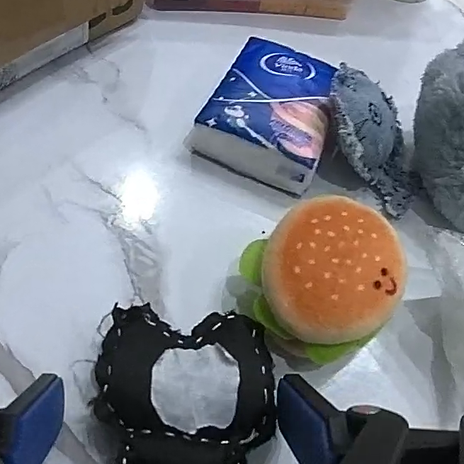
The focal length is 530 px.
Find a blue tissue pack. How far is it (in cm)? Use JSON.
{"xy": [261, 123], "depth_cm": 20.7}
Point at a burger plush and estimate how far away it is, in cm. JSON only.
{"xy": [328, 273], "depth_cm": 16.2}
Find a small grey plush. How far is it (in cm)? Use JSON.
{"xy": [368, 126], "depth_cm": 20.7}
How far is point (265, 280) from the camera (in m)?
0.17
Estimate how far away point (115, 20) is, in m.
0.26
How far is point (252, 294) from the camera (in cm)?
19.0
